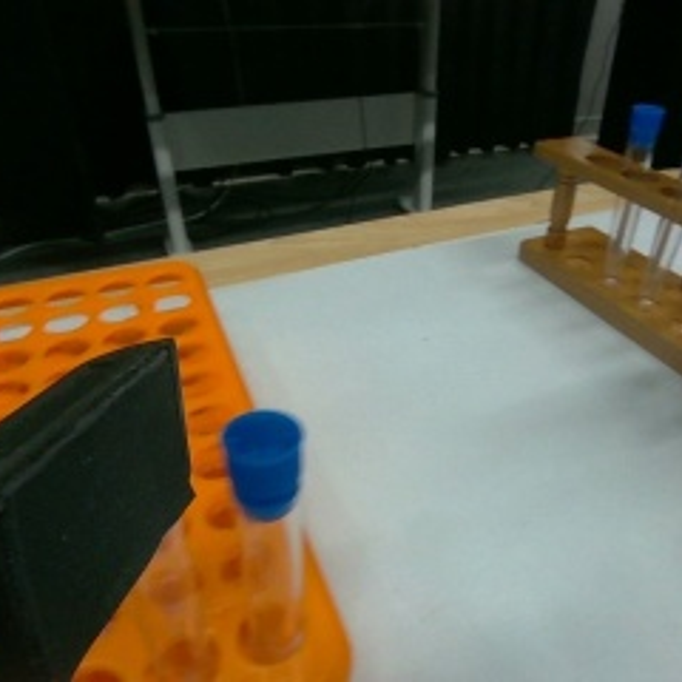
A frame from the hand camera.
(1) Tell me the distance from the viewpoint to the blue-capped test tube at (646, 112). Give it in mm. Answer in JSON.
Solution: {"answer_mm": 336}
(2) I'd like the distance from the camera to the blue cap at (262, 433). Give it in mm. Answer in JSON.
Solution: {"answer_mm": 127}
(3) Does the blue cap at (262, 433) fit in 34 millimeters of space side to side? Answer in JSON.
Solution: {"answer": true}
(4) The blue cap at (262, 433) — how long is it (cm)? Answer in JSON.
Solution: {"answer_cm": 2.2}
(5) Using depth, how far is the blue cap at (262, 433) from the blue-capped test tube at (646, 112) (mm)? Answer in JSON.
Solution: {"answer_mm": 298}
